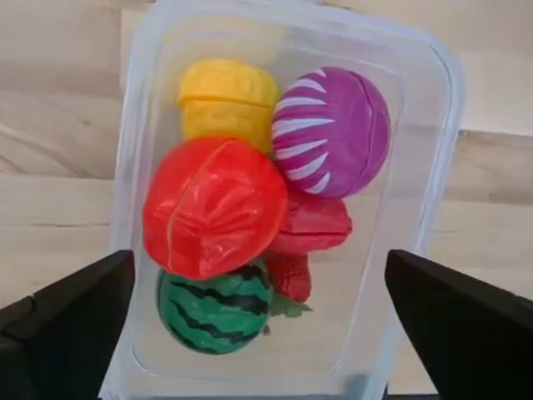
Operator: Should the robot move its gripper left or right to get away from the striped green watermelon?
Robot: right
Operator: gripper needs to line up with the red toy pepper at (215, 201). which way should it move sideways, left or right?
Robot: left
Operator: Hey, if I want the gripper to keep clear of the striped green watermelon, should it head down or up in the picture?
Robot: up
